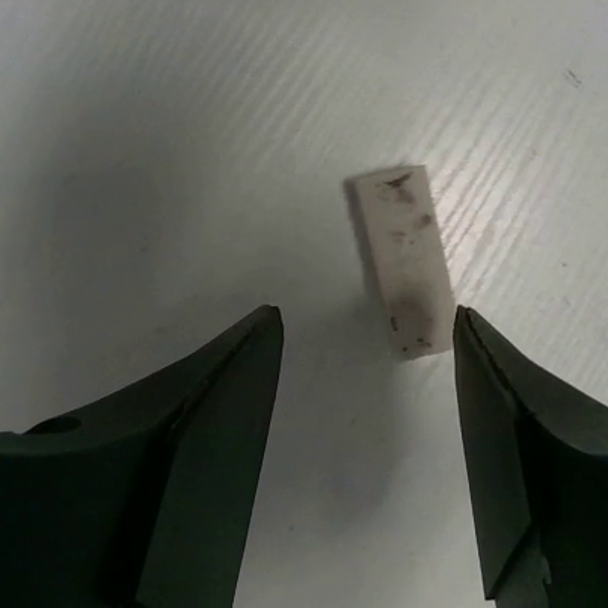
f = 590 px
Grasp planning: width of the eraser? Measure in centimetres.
Roughly 2.5 cm
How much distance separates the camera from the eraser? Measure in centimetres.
Roughly 16.7 cm
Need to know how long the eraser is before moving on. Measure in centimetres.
Roughly 5.5 cm
